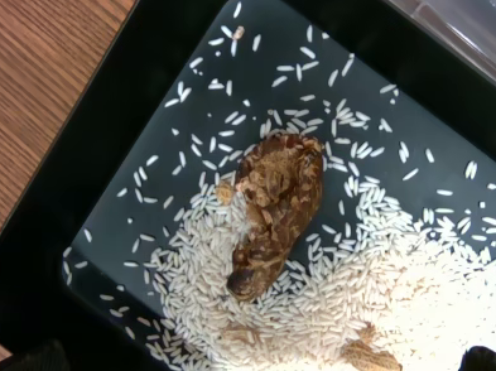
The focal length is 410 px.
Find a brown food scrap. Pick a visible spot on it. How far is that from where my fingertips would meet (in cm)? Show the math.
Where the fingertips would meet: pixel (260, 363), depth ≈ 9.5 cm
Brown food scrap: pixel (279, 177), depth ≈ 15.5 cm
Forward = object depth − fingertip depth = 15.5 − 9.5 = 6.0 cm
Right of the fingertips ≈ 0.7 cm
Down from the fingertips ≈ -4.9 cm
Straight-line distance = √(forward² + right² + down²) = √(6.0² + 0.7² + (-4.9)²) = 7.8 cm
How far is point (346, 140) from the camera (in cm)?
17.0
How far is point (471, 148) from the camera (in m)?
0.16
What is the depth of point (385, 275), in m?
0.17
